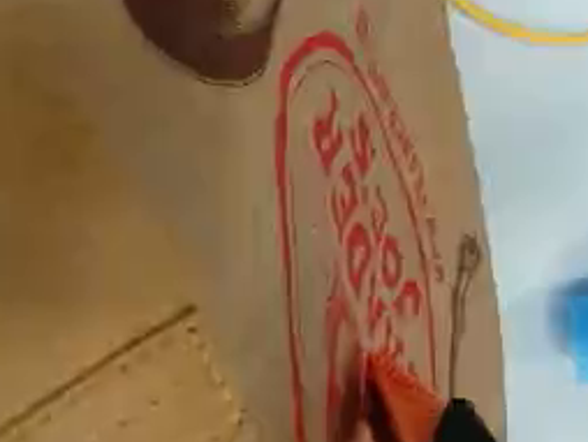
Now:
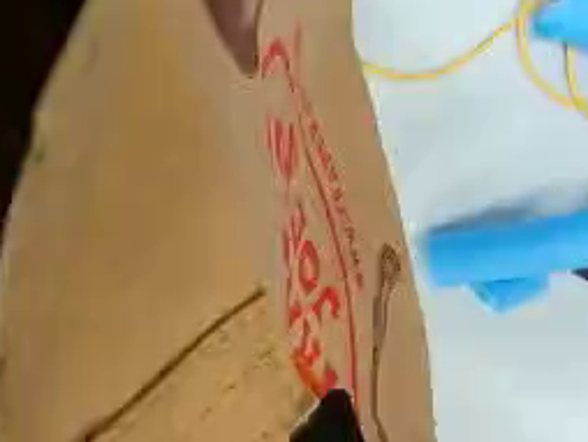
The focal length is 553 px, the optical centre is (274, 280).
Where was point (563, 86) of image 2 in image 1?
out of view
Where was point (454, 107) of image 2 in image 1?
out of view
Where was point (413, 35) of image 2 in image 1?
out of view
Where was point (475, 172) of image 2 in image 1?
out of view
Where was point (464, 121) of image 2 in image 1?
out of view
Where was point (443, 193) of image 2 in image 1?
out of view
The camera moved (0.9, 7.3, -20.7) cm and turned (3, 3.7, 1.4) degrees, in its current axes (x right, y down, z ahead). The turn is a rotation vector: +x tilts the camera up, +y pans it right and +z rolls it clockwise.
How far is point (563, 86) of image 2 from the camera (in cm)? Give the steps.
In image 1: out of view, so can't triangulate
Depth ~ 55.2 cm
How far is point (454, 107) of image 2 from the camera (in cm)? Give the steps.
In image 1: out of view, so can't triangulate
Depth ~ 55.0 cm
